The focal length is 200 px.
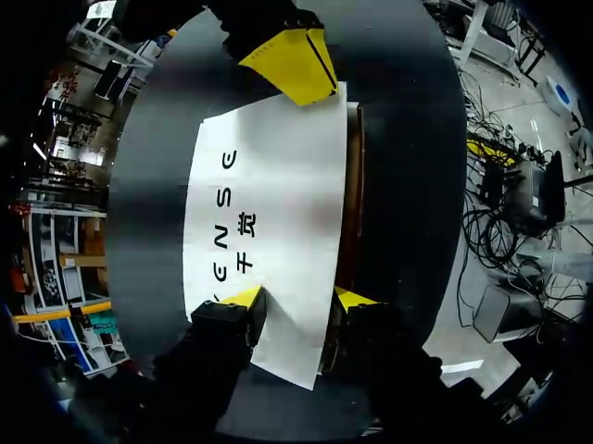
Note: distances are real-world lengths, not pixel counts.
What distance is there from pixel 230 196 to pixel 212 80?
0.219 meters

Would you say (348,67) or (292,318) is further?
(348,67)

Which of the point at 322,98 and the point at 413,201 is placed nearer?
the point at 322,98

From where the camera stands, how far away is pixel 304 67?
2.46 inches

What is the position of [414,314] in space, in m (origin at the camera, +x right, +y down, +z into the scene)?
(0.097, 0.082, 0.127)

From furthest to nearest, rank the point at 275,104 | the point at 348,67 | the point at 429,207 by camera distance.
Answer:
the point at 348,67
the point at 429,207
the point at 275,104

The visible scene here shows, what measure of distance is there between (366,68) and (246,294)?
8.57 inches

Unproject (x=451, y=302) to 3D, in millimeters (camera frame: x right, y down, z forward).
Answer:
(131, 73, 117)

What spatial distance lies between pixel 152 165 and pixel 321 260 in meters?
0.308

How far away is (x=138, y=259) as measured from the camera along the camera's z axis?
253 mm

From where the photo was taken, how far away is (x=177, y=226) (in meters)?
0.212

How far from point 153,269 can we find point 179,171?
0.517ft

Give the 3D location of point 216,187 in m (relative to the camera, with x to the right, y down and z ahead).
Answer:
(-0.057, -0.021, 0.128)

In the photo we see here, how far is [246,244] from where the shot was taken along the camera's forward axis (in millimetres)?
112

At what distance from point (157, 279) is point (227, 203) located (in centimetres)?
22.6

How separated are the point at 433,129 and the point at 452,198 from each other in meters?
0.062

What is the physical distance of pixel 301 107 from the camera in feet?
0.312

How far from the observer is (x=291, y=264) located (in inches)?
3.81

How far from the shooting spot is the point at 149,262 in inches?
9.34

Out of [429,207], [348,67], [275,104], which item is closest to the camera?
[275,104]

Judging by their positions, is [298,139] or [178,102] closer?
[298,139]

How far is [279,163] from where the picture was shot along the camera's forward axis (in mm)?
102

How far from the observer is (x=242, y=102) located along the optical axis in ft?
0.613
